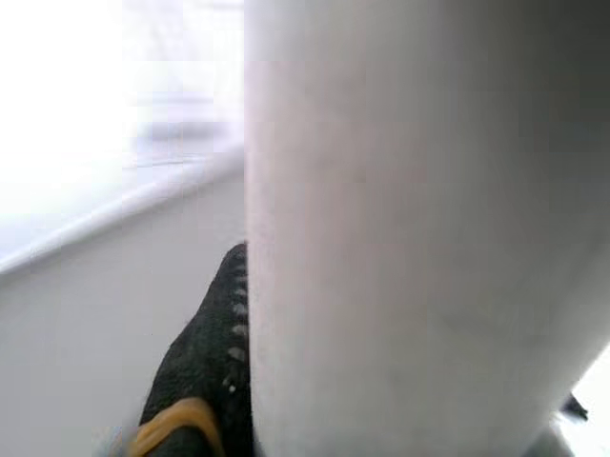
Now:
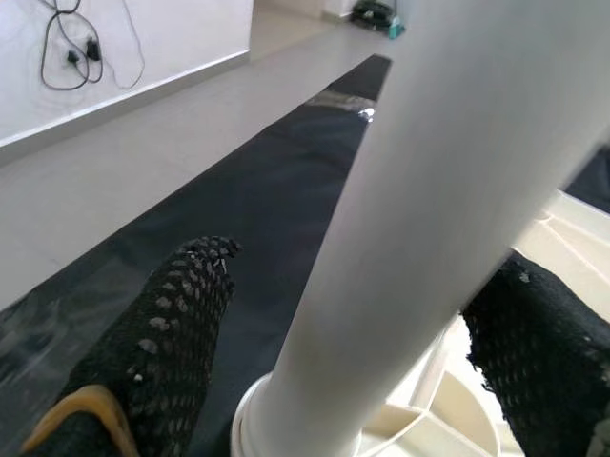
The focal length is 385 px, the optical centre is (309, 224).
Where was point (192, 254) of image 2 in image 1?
on the gripper
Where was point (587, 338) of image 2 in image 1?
on the gripper
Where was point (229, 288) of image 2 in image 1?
on the gripper
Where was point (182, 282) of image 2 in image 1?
on the gripper
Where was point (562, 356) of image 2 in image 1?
on the gripper
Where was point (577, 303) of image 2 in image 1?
on the gripper
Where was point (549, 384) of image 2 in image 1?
on the gripper
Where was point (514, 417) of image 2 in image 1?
on the gripper
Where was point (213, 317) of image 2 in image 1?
on the gripper
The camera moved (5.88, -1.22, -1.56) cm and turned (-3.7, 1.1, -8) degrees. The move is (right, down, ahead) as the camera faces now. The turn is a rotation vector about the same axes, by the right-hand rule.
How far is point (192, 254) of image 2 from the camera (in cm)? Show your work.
In image 1: it moves with the camera, so can't triangulate
Estimated depth ≈ 8.8 cm
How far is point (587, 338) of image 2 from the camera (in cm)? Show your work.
In image 1: it moves with the camera, so can't triangulate
Estimated depth ≈ 6.1 cm
